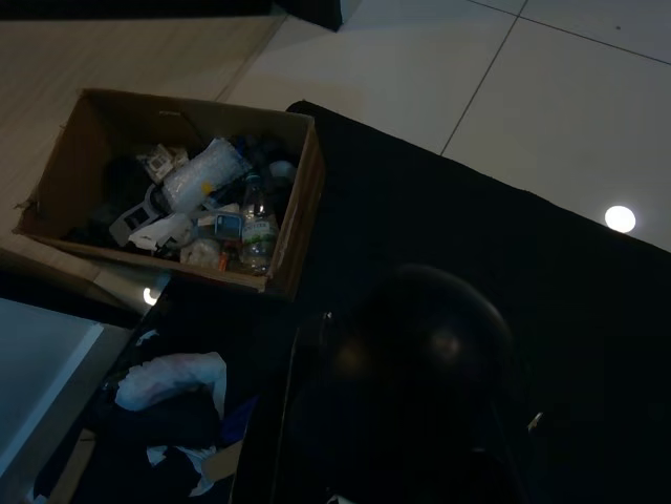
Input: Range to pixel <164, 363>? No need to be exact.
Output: 58 cm, roughly.
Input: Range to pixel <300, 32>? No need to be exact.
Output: 86 cm, roughly.
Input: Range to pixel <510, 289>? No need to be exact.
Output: 64 cm, roughly.
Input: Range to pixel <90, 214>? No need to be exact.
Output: 72 cm, roughly.
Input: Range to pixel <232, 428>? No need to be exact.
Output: 62 cm, roughly.
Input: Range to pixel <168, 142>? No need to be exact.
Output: 76 cm, roughly.
